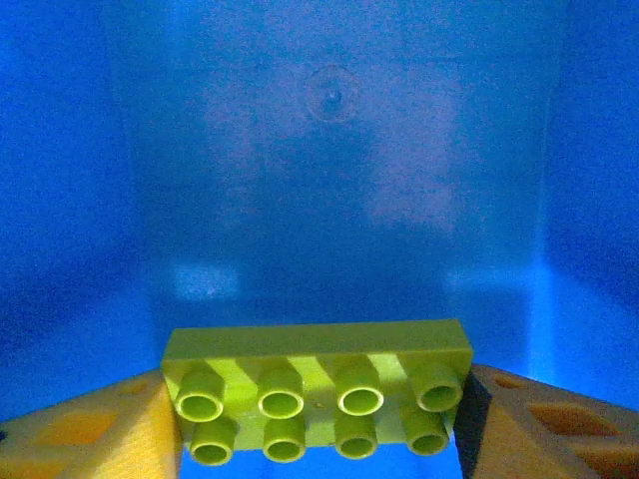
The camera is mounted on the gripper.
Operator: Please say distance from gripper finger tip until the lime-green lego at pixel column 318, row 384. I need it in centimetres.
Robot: 0.9 centimetres
